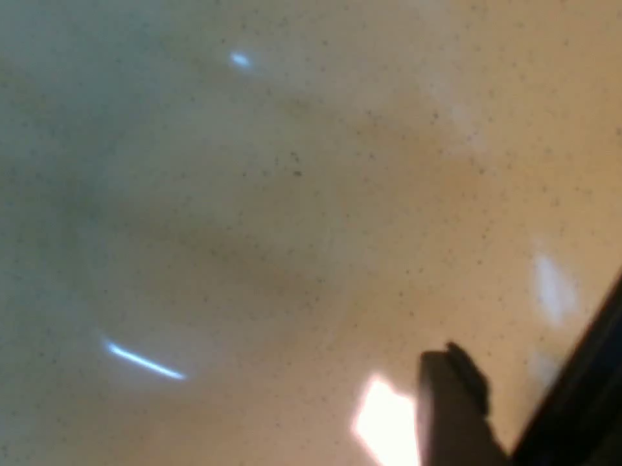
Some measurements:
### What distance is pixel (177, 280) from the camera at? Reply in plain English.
Around 0.176 m.

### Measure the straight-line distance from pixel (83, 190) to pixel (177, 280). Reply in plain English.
They're about 0.038 m apart.

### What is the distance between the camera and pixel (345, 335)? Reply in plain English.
Somewhere near 0.182 m.

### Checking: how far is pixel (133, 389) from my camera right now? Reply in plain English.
Maybe 0.188 m.

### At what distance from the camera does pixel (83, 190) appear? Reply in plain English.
About 0.172 m.

